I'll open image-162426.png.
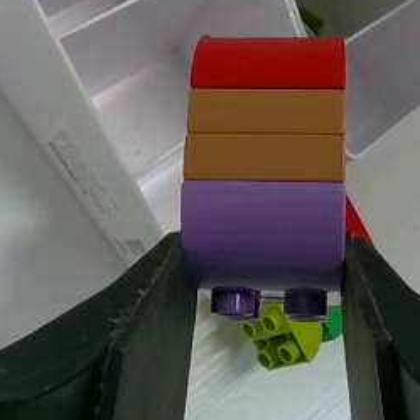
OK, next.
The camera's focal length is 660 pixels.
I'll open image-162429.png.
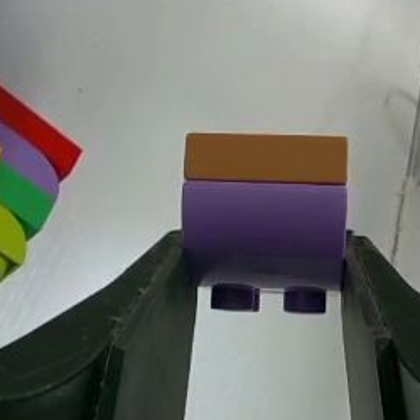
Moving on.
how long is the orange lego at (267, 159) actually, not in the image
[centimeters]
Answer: 3.2 centimeters.
